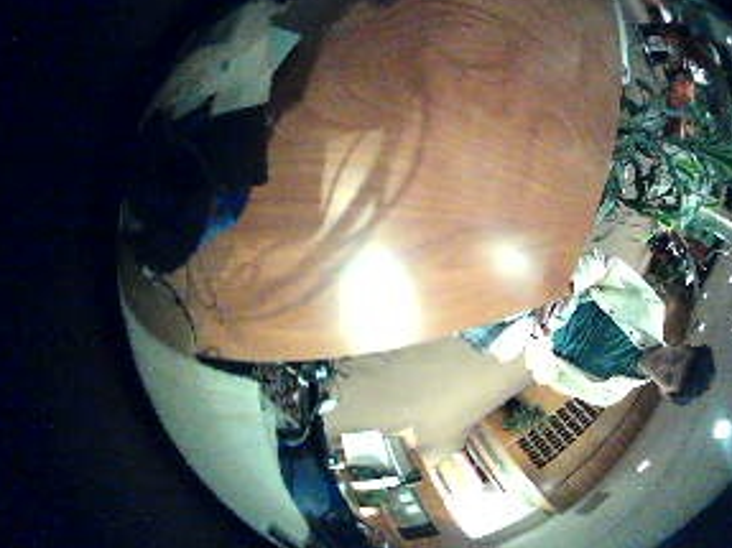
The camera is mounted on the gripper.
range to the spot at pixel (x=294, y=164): 0.10 m
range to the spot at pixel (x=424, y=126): 0.08 m
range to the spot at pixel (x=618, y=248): 0.89 m
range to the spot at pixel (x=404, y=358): 1.42 m
